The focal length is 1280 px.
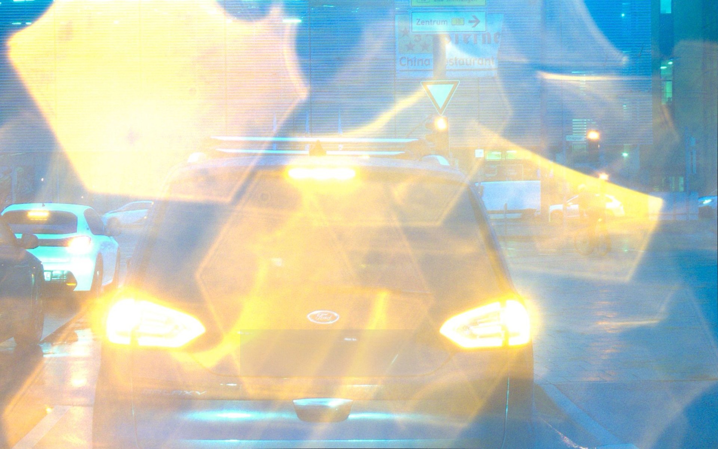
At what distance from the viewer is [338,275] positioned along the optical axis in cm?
471

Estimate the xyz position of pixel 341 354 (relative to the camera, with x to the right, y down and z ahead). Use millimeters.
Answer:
(-57, 497, 4747)

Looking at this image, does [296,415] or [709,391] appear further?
[709,391]

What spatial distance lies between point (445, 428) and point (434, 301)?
47 centimetres

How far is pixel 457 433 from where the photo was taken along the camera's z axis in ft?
15.7

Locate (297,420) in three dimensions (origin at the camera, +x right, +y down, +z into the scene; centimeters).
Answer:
(-22, 73, 470)

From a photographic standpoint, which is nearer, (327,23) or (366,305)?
(366,305)

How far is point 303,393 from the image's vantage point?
15.4 feet

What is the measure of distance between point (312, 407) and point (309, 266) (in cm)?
51

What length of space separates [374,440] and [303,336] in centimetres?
46

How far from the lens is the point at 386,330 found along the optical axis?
15.5ft

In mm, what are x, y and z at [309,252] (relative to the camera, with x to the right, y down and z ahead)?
(-173, 118, 4734)

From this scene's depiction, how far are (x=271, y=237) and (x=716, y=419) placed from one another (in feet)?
17.2

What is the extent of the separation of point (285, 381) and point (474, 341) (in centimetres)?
75

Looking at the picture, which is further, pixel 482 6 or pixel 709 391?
pixel 482 6

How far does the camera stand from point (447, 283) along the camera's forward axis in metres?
4.78

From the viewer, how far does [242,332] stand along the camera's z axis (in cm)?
474

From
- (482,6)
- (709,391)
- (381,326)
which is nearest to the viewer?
(381,326)

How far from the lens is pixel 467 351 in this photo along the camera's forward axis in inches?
190

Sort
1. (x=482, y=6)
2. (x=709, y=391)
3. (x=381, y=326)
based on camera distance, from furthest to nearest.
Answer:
(x=482, y=6) → (x=709, y=391) → (x=381, y=326)

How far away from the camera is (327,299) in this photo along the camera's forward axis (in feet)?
15.5

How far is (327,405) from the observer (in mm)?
4707

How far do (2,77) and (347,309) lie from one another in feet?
73.9
